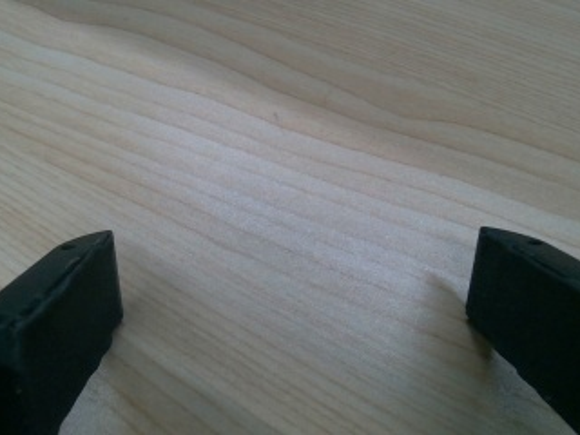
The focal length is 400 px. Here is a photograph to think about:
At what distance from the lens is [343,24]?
0.155 meters

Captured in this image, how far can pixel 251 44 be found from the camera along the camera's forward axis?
5.76 inches

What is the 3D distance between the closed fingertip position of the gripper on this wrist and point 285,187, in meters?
0.017

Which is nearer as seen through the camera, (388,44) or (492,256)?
(492,256)

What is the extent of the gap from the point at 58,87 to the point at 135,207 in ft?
0.192

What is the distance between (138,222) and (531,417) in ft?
0.359

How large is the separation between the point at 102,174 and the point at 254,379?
75 millimetres

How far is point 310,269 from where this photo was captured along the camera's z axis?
0.351ft

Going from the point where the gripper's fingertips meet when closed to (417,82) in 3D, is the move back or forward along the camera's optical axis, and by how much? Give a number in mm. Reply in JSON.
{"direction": "forward", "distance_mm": 30}

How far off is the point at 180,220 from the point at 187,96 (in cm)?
4.8

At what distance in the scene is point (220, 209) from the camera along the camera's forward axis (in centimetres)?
11.4

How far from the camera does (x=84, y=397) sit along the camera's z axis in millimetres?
87

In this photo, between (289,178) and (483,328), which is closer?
(483,328)

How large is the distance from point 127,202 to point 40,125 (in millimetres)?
44

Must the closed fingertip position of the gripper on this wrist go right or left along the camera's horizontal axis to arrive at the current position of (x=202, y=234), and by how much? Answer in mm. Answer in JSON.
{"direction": "left", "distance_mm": 25}

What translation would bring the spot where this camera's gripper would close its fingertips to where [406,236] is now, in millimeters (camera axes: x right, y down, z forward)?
(32, -1, 1)

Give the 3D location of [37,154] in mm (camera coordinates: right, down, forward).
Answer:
(-80, -20, 118)

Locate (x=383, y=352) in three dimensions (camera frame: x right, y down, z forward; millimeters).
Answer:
(23, 33, 98)

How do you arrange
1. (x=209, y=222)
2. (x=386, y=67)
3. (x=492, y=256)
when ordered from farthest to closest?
(x=386, y=67), (x=209, y=222), (x=492, y=256)

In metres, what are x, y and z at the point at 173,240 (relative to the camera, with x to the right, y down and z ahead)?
(-0.033, 0.006, 0.108)

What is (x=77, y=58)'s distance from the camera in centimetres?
13.8

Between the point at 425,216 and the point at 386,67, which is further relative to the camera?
the point at 386,67

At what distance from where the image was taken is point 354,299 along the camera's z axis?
0.104 metres

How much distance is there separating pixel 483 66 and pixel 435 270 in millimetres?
85

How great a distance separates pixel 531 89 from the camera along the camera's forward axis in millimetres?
144

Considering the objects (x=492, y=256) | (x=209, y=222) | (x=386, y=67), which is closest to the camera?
(x=492, y=256)

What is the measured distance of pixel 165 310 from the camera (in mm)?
99
